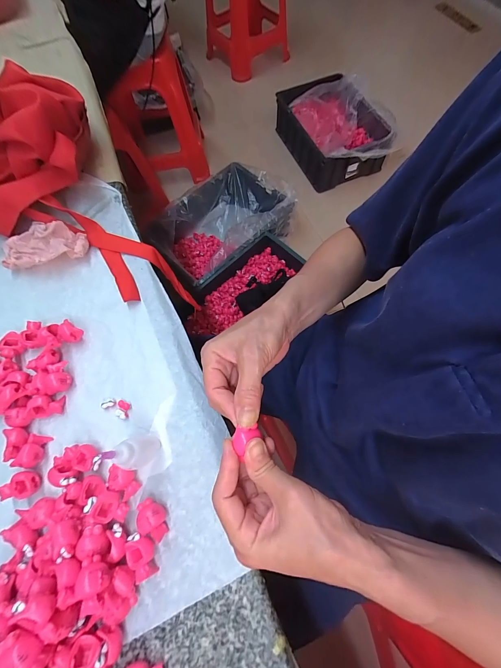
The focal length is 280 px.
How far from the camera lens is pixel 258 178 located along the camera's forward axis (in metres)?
1.11

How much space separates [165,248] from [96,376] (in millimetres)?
839

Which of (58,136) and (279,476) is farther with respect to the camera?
(58,136)

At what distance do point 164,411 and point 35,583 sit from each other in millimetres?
163

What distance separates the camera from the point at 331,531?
0.18 m

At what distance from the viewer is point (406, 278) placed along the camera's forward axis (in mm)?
230

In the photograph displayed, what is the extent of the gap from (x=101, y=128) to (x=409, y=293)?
1.839 feet

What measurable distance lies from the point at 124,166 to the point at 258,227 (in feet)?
1.61

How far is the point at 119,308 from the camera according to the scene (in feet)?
1.18

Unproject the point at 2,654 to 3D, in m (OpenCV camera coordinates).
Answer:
(-0.172, 0.222, 0.197)

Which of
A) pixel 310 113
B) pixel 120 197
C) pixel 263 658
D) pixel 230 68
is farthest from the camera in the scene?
pixel 230 68

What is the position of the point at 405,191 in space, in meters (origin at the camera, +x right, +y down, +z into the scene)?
(0.146, -0.134, 0.268)

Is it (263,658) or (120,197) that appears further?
(120,197)

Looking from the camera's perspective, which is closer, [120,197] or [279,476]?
[279,476]

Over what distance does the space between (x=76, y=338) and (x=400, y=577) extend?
14.59 inches

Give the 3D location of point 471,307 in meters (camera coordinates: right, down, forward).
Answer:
(0.138, -0.017, 0.178)

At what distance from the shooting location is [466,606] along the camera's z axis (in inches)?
7.79

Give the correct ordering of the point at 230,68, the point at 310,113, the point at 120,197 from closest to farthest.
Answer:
the point at 120,197
the point at 310,113
the point at 230,68

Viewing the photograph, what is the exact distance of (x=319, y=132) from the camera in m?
1.23

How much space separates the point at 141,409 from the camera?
0.31 metres

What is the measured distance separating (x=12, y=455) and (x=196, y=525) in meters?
0.20

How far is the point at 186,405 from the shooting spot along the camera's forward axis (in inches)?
12.32

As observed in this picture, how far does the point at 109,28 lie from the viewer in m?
0.81
